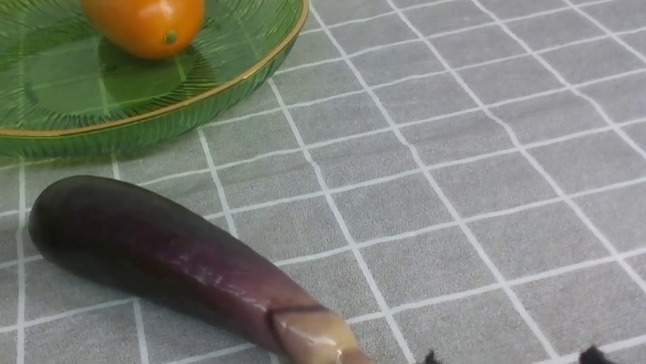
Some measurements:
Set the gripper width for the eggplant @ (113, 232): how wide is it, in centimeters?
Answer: 3.3
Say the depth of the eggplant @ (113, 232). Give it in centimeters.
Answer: 28.1
